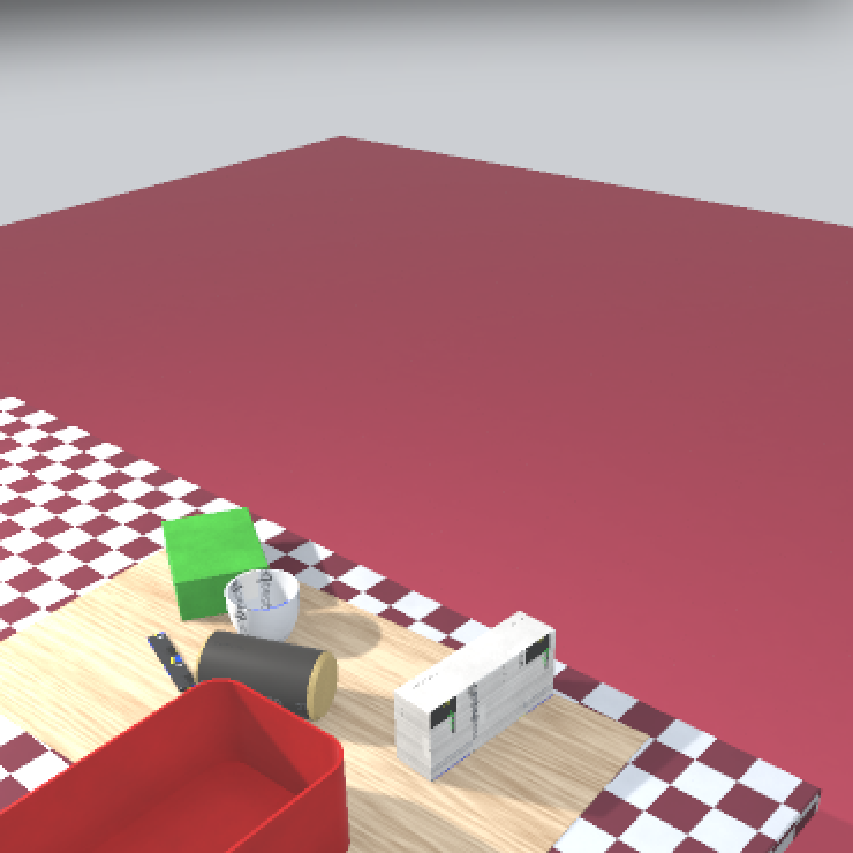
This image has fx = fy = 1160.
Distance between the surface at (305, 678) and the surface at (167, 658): 0.193 metres
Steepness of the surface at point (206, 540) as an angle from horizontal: 0°
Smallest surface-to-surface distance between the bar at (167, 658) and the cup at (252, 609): 0.062 metres
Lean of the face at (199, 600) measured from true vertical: 0°
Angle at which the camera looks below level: 26°
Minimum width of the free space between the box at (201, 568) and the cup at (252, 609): 0.009 metres
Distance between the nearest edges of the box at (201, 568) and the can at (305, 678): 0.101 metres
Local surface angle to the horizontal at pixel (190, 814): 0°
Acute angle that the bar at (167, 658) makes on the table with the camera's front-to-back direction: 29°
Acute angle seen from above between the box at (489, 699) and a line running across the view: 45°
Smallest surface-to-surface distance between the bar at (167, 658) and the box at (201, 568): 0.026 metres
